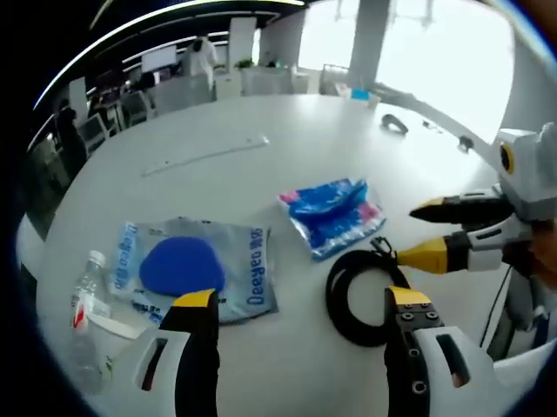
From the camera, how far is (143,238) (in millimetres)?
177

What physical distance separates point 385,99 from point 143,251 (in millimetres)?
2453

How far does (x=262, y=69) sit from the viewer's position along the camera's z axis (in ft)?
3.565

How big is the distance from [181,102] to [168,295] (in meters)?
1.451

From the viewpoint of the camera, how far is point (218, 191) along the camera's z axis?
27.0 cm

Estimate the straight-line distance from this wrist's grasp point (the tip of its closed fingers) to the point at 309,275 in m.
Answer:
0.070

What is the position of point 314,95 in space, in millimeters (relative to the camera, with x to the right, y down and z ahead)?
(103, -670, 894)

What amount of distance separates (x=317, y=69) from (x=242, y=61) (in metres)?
1.421

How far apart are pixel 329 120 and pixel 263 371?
2.140 ft

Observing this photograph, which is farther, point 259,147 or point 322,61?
point 322,61

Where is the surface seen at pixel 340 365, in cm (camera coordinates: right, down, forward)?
(4.1, 14.0, 12.5)

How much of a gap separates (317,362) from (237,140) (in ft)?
1.447

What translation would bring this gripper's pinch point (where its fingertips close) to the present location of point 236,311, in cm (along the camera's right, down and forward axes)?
(-5.2, 3.8, 2.1)

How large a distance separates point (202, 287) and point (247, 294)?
0.158 ft

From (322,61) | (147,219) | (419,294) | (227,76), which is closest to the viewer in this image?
(419,294)

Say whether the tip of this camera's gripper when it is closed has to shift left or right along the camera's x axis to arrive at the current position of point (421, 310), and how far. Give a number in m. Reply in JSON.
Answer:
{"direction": "right", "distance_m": 0.073}

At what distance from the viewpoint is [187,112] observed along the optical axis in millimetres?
607

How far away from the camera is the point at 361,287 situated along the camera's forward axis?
18.3cm

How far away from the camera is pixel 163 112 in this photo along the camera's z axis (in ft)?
3.062

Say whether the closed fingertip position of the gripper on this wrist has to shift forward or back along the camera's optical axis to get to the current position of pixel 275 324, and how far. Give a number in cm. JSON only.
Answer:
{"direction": "forward", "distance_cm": 2.7}

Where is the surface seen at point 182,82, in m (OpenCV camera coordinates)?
(-0.850, -0.975, 0.916)

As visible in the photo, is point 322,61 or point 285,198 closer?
point 285,198

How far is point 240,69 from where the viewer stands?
7.818ft

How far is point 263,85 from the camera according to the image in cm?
116.3

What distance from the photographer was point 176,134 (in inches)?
17.14

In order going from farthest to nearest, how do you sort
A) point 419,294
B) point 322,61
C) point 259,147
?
point 322,61, point 259,147, point 419,294

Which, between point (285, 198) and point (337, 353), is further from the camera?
point (285, 198)
